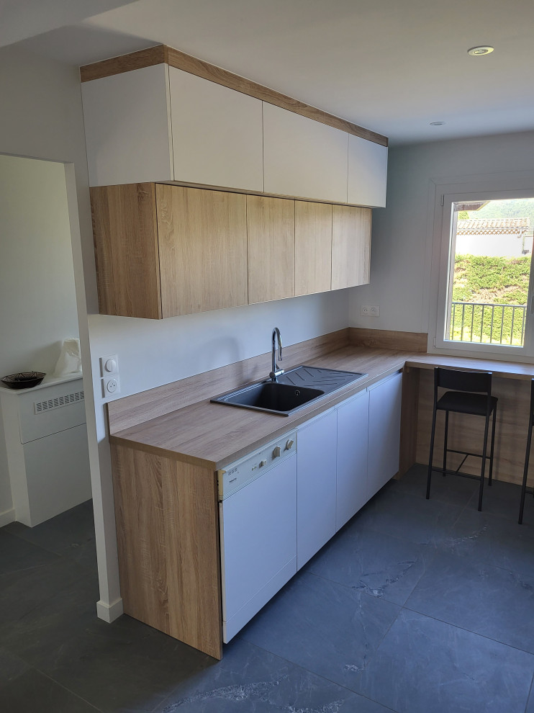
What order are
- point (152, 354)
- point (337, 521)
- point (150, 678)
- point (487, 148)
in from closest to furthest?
1. point (150, 678)
2. point (152, 354)
3. point (337, 521)
4. point (487, 148)

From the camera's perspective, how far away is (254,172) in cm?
241

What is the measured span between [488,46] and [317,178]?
113cm

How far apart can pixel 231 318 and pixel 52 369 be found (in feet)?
4.47

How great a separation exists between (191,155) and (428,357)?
249cm

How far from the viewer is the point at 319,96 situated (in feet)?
8.54

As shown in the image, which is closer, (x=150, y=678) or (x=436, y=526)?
(x=150, y=678)

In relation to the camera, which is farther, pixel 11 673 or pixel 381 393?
pixel 381 393

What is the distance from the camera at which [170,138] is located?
1964mm

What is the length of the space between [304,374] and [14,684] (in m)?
2.18

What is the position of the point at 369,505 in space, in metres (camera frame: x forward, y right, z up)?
(3.50, 0.68, -0.99)

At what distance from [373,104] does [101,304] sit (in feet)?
5.69

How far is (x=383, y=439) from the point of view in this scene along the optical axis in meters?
3.55

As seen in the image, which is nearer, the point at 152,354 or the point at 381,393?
the point at 152,354

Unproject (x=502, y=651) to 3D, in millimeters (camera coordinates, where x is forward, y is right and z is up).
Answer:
(2262, 1012, -1265)

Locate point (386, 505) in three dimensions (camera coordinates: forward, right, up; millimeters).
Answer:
(3508, 793, -994)

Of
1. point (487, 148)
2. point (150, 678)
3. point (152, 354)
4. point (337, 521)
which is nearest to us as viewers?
point (150, 678)

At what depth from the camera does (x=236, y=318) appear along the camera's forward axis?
3080mm

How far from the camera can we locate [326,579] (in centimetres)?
275

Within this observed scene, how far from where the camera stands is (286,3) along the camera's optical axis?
1.56 metres

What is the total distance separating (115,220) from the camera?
84.0 inches

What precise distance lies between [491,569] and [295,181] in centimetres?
231

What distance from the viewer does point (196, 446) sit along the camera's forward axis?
7.22 feet
